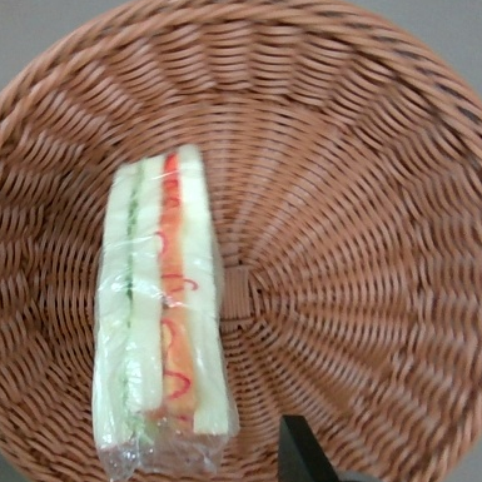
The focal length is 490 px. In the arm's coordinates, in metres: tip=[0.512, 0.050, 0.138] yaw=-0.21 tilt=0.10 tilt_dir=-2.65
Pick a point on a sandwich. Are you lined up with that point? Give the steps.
Sandwich: at (158, 304)
Going straight down, the gripper lands at: (142, 412)
Gap right in the picture ≈ 0.002 m
Gap up in the picture ≈ 0.029 m
Picture right, in the arm's axes = (cos(yaw), sin(yaw)) = (cos(-0.21), sin(-0.21)) = (0.978, -0.208)
Picture up, in the arm's axes = (-sin(yaw), cos(yaw)) = (0.208, 0.978)
Move = gap right × picture right + gap up × picture up = 0.002 × (0.978, -0.208) + 0.029 × (0.208, 0.978) = (0.008, 0.028) m
Goal = tip + move = (0.512, 0.050) + (0.008, 0.028) = (0.520, 0.078) m
Distance to move = √(0.008² + 0.028²) = 0.029 m
Lined up (within 0.02 m)? 0.029 ≥ 0.02, so no
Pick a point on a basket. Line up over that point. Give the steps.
Basket: at (374, 209)
Going straight down, the gripper lands at: (142, 412)
Gap right in the picture ≈ 0.113 m
Gap up in the picture ≈ 0.057 m
Picture right, in the arm's axes = (cos(yaw), sin(yaw)) = (cos(-0.21), sin(-0.21)) = (0.978, -0.208)
Picture up, in the arm's axes = (-sin(yaw), cos(yaw)) = (0.208, 0.978)
Move = gap right × picture right + gap up × picture up = 0.113 × (0.978, -0.208) + 0.057 × (0.208, 0.978) = (0.122, 0.032) m
Goal = tip + move = (0.512, 0.050) + (0.122, 0.032) = (0.634, 0.082) m
Distance to move = √(0.122² + 0.032²) = 0.126 m
Lined up before moving (within 0.02 m)? 0.126 ≥ 0.02, so no
